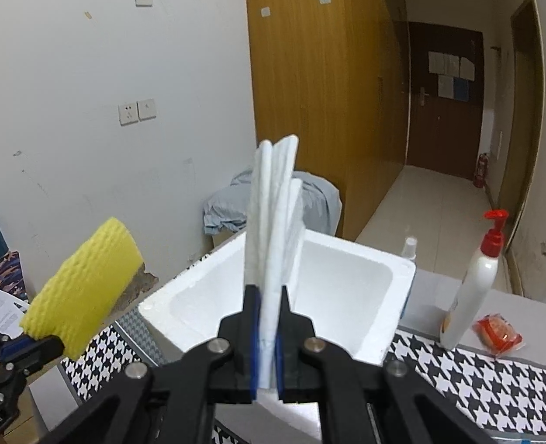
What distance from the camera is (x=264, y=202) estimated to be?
0.402 ft

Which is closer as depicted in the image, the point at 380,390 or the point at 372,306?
the point at 380,390

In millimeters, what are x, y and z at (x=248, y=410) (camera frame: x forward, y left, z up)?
(136, 14, -117)

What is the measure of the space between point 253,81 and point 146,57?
705 millimetres

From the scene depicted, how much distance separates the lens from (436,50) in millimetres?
2447

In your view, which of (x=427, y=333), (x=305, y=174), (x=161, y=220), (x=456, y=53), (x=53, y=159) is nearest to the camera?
(x=427, y=333)

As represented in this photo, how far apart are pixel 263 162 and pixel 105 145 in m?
1.011

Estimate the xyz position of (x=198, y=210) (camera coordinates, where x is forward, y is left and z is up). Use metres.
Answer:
(1.370, 0.393, 0.061)

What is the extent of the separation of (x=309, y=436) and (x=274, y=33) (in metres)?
1.591

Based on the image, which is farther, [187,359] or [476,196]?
[476,196]

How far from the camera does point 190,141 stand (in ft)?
3.962

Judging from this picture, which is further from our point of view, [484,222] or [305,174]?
[484,222]

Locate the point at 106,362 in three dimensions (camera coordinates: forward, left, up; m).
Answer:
(0.293, 0.239, -0.203)

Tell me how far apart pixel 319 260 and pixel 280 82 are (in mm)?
1350

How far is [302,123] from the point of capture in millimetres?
1390

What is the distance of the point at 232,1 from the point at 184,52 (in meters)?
0.487

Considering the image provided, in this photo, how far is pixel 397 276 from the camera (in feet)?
0.680

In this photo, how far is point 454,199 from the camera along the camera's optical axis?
7.982ft

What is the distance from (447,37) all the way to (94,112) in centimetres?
381.3

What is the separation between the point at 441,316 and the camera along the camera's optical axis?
1.118 feet

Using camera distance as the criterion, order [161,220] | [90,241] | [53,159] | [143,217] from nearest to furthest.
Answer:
[90,241] → [53,159] → [143,217] → [161,220]

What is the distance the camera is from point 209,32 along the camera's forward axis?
1.074 meters

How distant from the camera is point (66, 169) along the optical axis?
0.754m
